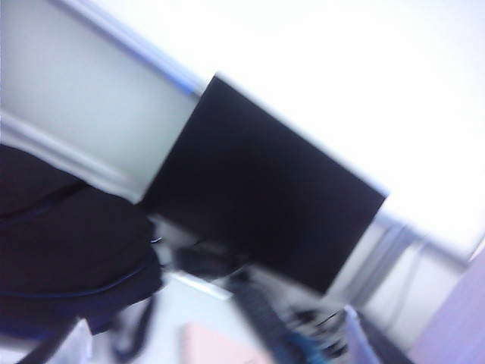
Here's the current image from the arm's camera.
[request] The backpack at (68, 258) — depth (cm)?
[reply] 42 cm from the camera.
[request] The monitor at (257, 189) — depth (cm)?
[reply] 77 cm from the camera.
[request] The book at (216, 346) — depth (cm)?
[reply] 53 cm from the camera.
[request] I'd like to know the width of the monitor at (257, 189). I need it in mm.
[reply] Probably around 308 mm.
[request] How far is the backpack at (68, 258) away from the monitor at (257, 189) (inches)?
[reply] Looks like 17 in.
